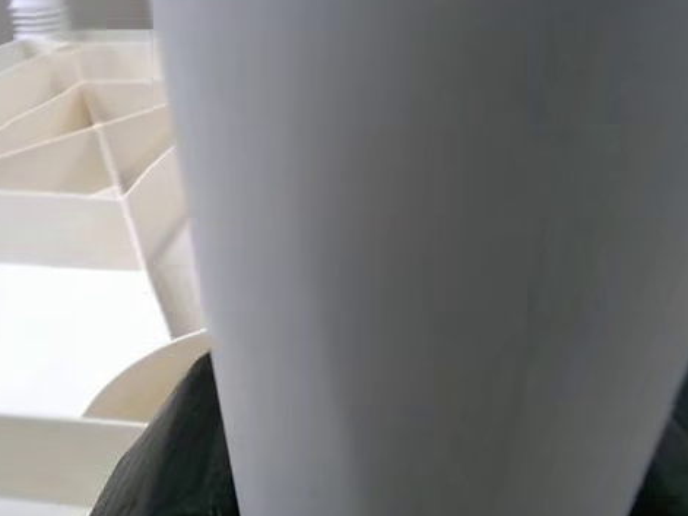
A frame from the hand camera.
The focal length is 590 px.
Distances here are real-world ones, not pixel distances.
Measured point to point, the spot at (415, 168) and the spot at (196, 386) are 4 cm apart.
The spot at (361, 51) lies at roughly 4 cm from the camera.
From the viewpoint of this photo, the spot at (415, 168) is 4 cm away.
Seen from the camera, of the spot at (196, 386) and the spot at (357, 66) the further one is the spot at (196, 386).
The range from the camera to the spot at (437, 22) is 4 cm.
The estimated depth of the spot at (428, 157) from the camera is 4 cm.
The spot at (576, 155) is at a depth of 4 cm.
